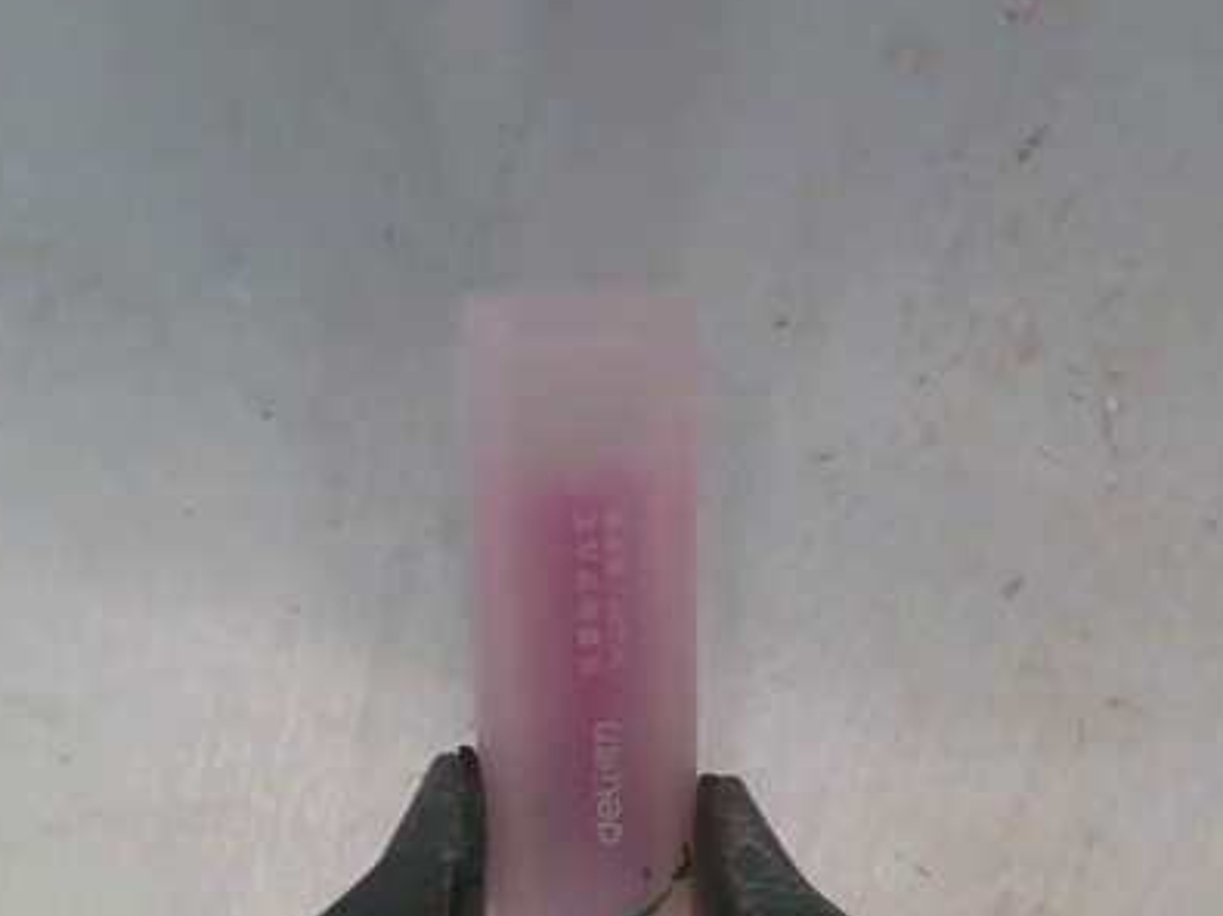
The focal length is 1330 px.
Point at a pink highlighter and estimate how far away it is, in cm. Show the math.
Pixel: (580, 366)
Edge pixels: (487, 793), (692, 793)
Span in the image = 692 − 487 = 205 px
Physical span ≈ 2.1 cm
Depth = focal length × physical span ÷ span in the image = 1330 × 2.1 ÷ 205 = 13.6 cm
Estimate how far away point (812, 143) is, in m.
0.181
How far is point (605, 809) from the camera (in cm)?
13.7
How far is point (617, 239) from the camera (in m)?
0.181
